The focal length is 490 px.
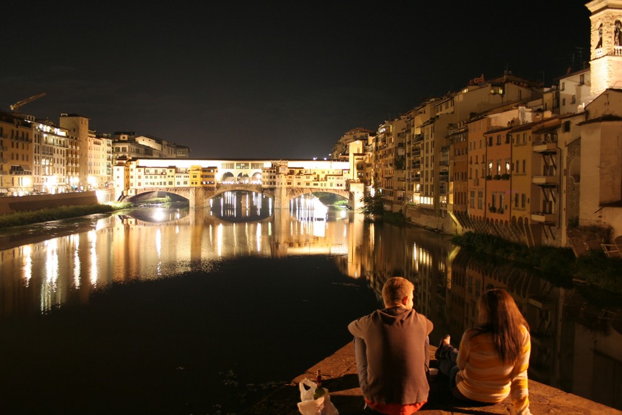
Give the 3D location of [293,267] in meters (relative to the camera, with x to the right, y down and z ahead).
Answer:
(-0.72, 2.53, 20.52)

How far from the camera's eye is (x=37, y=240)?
2705 cm

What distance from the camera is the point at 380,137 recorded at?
153 ft

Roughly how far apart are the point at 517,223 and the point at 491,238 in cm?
234

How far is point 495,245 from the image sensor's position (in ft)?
66.6

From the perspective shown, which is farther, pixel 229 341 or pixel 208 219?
pixel 208 219

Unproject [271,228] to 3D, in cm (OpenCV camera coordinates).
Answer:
(-294, 153, 3644)

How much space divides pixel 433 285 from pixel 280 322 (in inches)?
254

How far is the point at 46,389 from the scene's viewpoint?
8508 millimetres

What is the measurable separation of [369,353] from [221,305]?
11355 millimetres

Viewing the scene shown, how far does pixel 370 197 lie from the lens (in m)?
42.4

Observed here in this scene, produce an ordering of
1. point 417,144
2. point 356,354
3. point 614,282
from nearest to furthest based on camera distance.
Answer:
point 356,354 → point 614,282 → point 417,144

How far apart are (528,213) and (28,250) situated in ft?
73.7

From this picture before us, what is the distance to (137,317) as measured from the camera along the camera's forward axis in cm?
1291

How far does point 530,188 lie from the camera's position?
704 inches

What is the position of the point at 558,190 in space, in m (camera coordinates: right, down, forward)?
(8.50, -0.60, 16.83)

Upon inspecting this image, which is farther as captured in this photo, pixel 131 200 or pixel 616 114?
pixel 131 200

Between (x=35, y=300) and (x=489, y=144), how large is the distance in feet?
59.8

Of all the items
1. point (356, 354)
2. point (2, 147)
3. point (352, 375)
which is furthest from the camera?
point (2, 147)

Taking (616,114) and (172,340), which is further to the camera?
(616,114)

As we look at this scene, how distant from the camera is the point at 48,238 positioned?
91.7 feet

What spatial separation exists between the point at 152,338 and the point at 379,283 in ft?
27.6

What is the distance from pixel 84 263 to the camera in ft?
67.3
